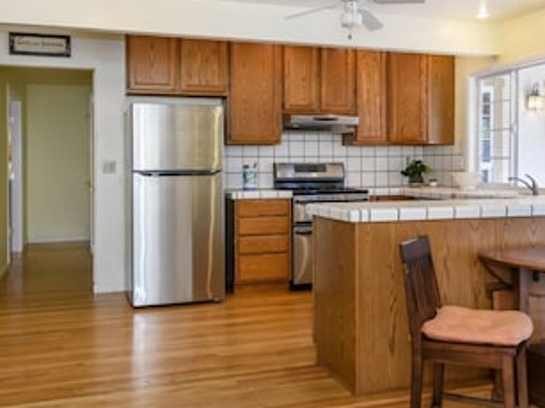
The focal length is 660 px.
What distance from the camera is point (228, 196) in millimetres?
5577

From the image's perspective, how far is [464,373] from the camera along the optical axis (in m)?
3.15

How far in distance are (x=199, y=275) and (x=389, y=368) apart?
236 centimetres

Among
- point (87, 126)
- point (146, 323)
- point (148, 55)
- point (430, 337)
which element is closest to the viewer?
point (430, 337)

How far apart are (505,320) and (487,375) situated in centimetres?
77

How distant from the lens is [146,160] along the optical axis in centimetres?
499

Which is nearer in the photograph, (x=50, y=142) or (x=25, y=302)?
(x=25, y=302)

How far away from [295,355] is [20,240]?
19.9ft

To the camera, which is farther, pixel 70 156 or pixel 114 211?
pixel 70 156

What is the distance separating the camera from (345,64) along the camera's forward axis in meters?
5.86

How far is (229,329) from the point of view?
4.27 meters

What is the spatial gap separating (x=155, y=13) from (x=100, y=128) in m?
1.33

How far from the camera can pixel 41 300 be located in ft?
17.4

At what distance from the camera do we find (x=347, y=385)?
3.07m

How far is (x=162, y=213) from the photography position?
16.6 feet

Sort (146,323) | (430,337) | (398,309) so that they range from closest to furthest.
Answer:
(430,337)
(398,309)
(146,323)

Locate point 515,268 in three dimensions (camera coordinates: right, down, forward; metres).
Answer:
(1.10, 0.30, 2.90)

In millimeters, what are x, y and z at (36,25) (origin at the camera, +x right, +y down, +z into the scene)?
(-1447, -1113, 4325)

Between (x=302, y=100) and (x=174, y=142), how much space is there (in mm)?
1300

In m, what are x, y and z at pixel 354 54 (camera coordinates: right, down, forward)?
(0.74, -1.34, 5.86)

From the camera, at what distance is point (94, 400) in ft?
10.0

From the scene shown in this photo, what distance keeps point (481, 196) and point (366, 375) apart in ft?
7.77

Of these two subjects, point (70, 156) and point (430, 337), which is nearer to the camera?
point (430, 337)
